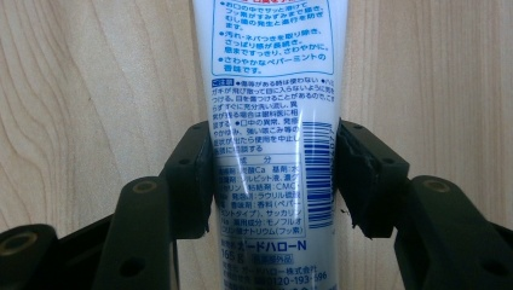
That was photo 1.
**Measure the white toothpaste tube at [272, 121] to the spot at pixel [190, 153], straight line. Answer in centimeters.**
about 2.7 centimeters

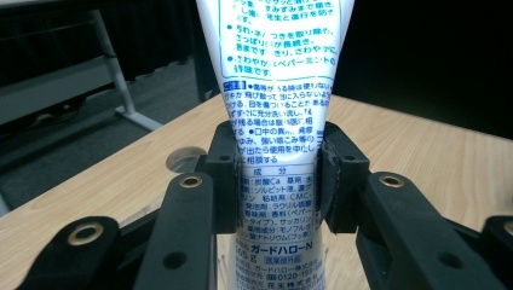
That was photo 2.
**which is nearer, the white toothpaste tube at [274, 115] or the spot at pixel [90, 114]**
the white toothpaste tube at [274, 115]

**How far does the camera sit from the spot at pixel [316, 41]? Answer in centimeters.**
about 8.6 centimeters

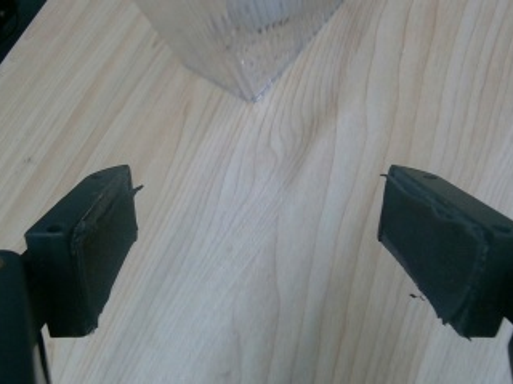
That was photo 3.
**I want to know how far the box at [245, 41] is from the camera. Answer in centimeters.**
about 18.8 centimeters

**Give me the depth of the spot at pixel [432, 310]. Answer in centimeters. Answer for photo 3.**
about 15.9 centimeters

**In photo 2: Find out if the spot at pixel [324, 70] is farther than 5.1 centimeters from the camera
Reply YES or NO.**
YES

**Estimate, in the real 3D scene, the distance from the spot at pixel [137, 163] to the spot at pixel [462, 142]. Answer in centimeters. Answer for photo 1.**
about 13.8 centimeters

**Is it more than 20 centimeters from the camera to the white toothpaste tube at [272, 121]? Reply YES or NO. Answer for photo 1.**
NO

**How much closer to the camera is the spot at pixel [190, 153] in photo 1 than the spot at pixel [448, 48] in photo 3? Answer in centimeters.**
12.6 centimeters

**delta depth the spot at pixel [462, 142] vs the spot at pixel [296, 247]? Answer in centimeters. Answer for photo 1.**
about 3.1 centimeters

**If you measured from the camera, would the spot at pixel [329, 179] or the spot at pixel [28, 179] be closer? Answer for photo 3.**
the spot at pixel [329, 179]

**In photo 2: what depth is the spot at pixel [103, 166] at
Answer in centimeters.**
about 31.6 centimeters

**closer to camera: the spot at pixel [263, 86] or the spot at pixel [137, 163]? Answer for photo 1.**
the spot at pixel [263, 86]

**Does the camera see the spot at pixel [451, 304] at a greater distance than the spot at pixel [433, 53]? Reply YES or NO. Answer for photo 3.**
NO

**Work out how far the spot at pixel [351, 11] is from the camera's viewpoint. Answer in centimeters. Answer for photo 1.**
about 10.8 centimeters

